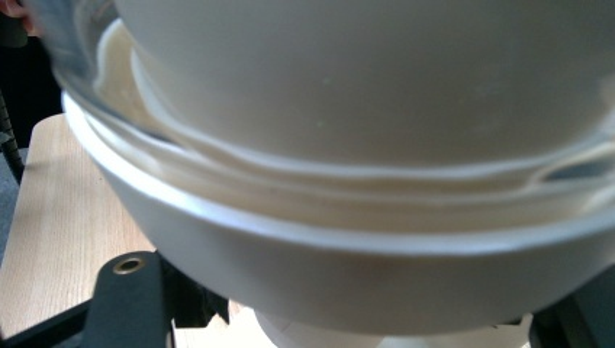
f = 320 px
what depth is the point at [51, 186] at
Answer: approx. 298 millimeters
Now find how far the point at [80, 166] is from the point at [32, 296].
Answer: approx. 147 millimeters
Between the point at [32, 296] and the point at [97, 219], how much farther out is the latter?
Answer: approx. 51 millimeters
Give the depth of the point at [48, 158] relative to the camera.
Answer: approx. 329 millimeters
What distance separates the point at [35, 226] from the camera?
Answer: approx. 262 millimeters
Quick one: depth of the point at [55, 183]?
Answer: approx. 302 millimeters
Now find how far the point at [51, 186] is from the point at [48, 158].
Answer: approx. 50 millimeters
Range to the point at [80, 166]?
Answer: approx. 322 millimeters
